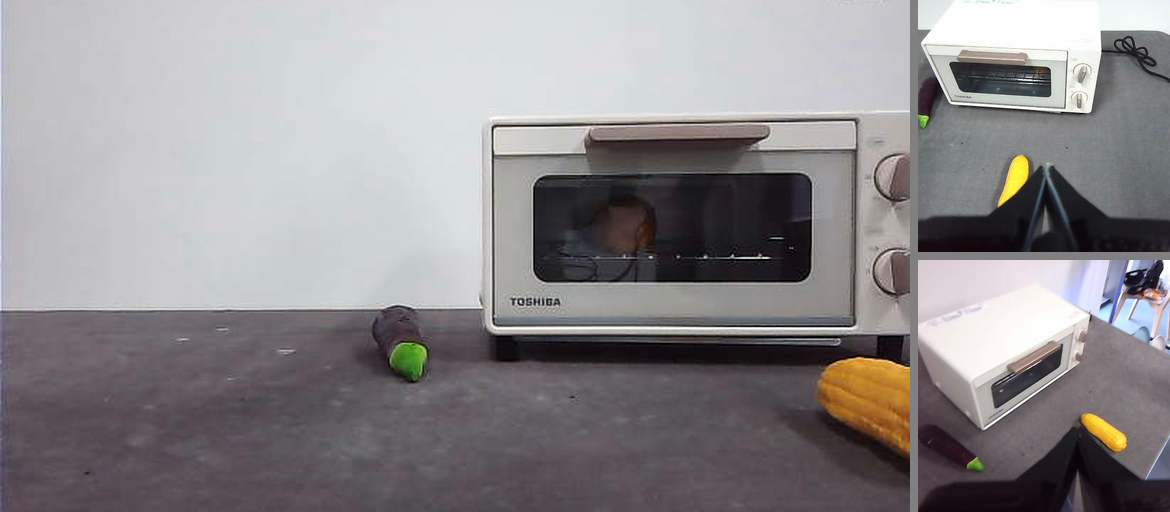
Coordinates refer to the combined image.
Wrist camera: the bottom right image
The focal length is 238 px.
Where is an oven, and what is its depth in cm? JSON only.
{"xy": [984, 338], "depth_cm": 49.5}
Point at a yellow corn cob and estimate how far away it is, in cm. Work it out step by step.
Pixel: (1103, 432)
Endpoints: (1083, 413), (1124, 448)
Apparent span = sqrt((1124 - 1083)^2 + (448 - 413)^2) = 54 px
Physical span ≈ 13.3 cm
Depth = focal length * physical span / apparent span = 238 * 13.3 / 54 = 58.6 cm
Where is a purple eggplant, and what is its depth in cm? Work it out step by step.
Pixel: (949, 447)
Endpoints: (918, 428), (983, 466)
Apparent span = sqrt((983 - 918)^2 + (466 - 428)^2) = 75 px
Physical span ≈ 16.8 cm
Depth = focal length * physical span / apparent span = 238 * 16.8 / 75 = 53.3 cm
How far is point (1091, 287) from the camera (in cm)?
154.0
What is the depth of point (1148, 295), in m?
1.867
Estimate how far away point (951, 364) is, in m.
0.443
